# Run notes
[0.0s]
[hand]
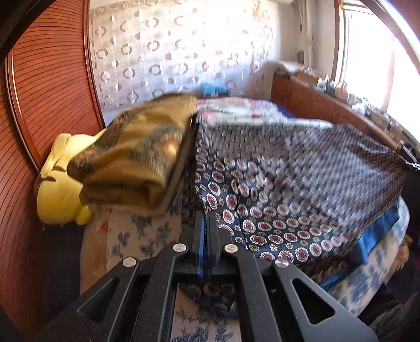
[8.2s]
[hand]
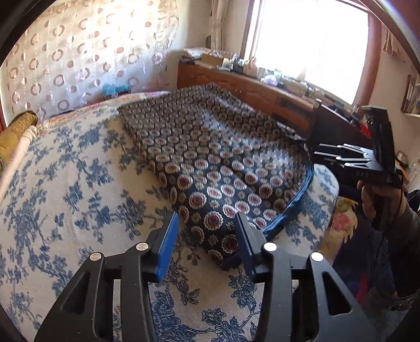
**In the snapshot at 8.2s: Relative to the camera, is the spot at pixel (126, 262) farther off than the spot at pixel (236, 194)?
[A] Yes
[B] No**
[B]

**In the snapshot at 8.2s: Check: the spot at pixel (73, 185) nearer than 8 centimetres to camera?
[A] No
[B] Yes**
[A]

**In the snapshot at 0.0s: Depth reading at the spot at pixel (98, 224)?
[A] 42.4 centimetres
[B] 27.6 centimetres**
[A]

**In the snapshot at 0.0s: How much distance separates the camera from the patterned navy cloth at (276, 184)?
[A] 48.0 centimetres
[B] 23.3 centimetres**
[B]

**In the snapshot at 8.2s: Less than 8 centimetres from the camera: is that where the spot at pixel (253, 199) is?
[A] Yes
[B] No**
[B]

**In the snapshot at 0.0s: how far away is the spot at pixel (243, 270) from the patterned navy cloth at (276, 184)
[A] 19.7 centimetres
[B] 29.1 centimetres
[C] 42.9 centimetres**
[A]

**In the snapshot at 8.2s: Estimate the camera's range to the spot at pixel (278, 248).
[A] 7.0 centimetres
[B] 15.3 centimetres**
[A]

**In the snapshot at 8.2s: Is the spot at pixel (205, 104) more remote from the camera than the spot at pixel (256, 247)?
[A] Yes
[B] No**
[A]

